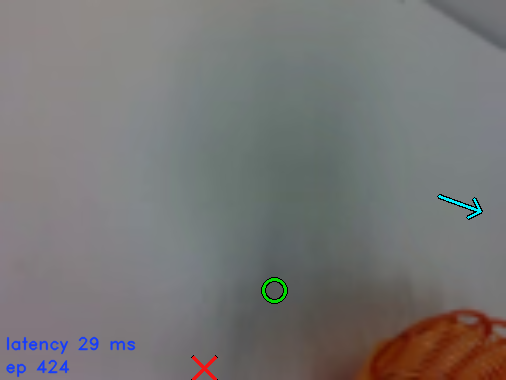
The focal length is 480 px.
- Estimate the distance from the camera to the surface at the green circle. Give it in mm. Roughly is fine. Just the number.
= 227
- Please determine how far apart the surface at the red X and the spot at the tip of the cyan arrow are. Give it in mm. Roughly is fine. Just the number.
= 241
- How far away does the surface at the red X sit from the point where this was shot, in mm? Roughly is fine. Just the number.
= 198
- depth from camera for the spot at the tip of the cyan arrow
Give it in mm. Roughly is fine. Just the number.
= 345
